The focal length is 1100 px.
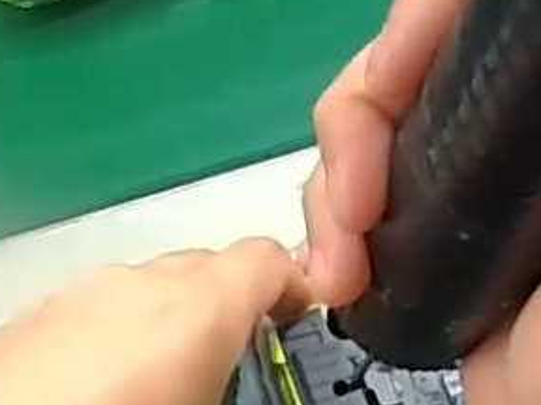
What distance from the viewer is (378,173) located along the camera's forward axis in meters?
0.199

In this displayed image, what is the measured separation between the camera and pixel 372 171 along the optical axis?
199mm

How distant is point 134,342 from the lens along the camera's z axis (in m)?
0.246

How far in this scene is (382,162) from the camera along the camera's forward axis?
19.8 cm

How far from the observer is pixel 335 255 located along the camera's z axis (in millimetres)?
213
